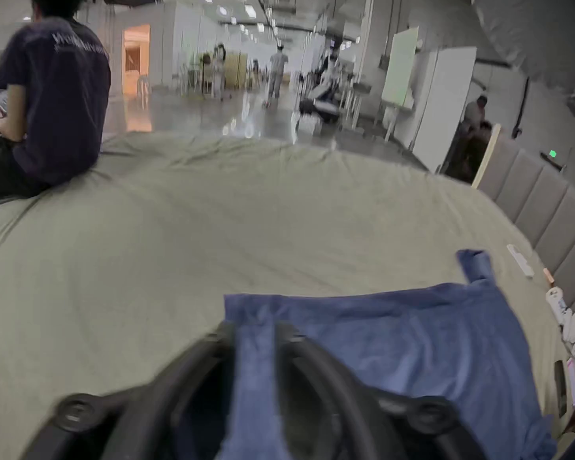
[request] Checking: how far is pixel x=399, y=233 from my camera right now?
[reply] Looks like 337 millimeters.
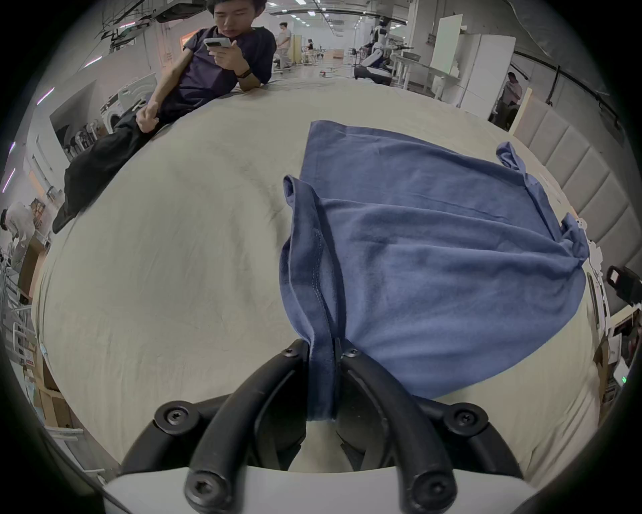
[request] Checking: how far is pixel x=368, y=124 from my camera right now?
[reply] Looks like 311 millimeters.
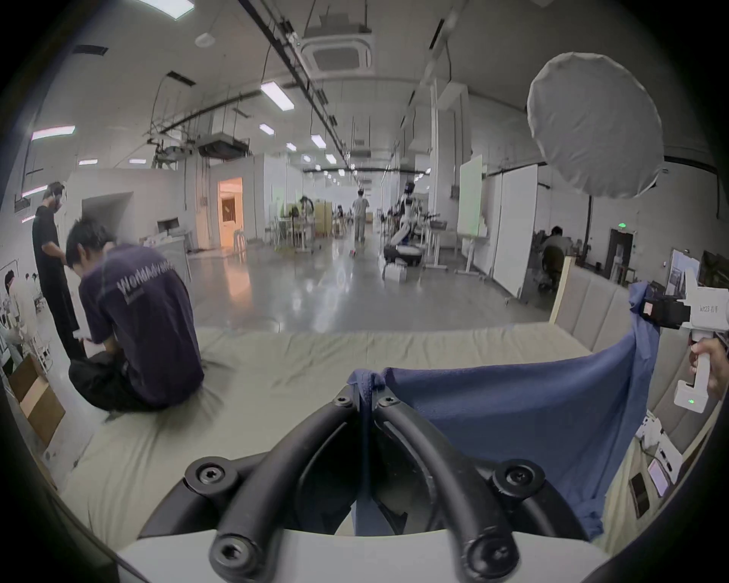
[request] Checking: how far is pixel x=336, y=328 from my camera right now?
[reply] Looks like 2438 millimeters.
